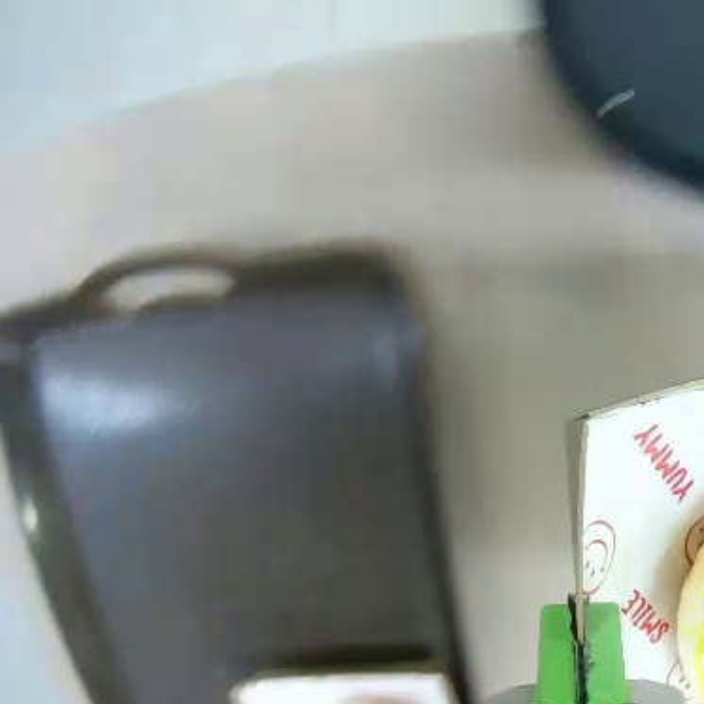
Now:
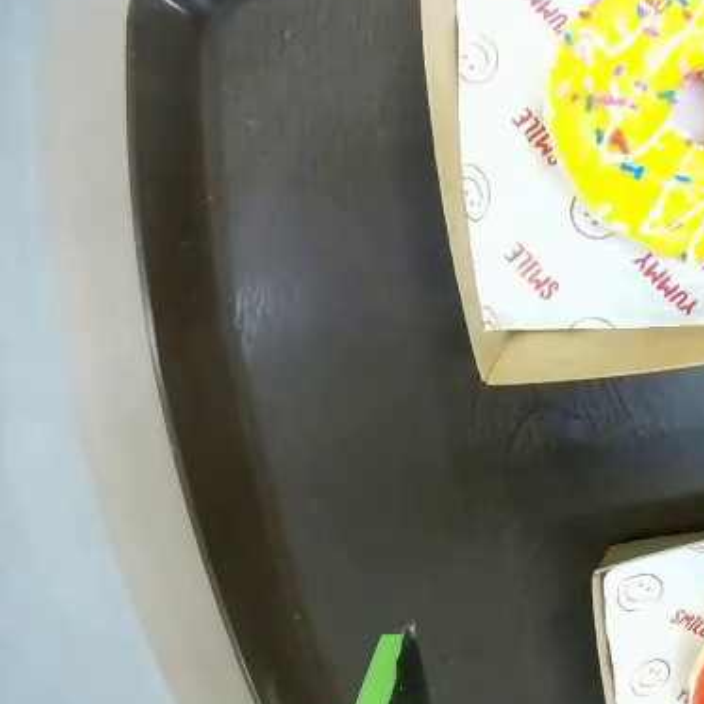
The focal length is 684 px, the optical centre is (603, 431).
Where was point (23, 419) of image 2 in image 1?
out of view
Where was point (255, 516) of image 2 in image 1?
[87, 634]
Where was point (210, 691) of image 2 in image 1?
out of view
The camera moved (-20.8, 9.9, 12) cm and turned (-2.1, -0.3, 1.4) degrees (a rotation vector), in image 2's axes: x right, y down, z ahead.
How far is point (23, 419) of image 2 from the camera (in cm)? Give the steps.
Match in image 1: out of view, so can't triangulate
Depth: about 22.3 cm
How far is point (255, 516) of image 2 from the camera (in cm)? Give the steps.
Match in image 1: (87, 634)
Lens distortion: too large to triangulate
Depth: about 23.8 cm
